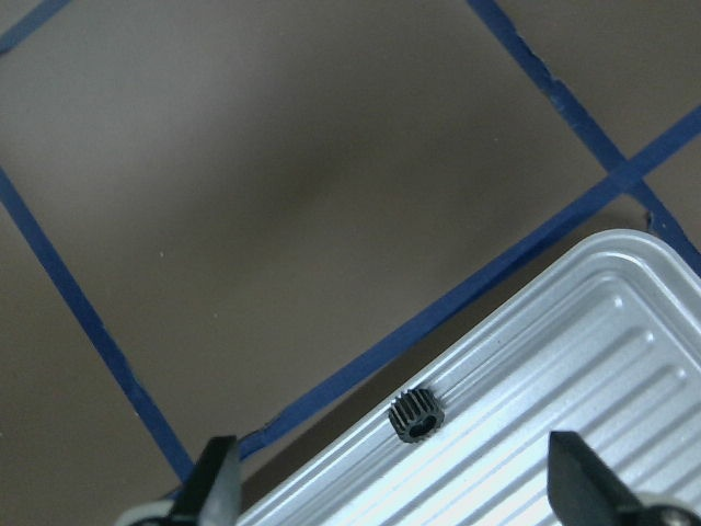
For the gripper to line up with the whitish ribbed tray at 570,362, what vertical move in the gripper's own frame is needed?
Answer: up: 0.8 cm
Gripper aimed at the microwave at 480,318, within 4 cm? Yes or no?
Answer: not in view
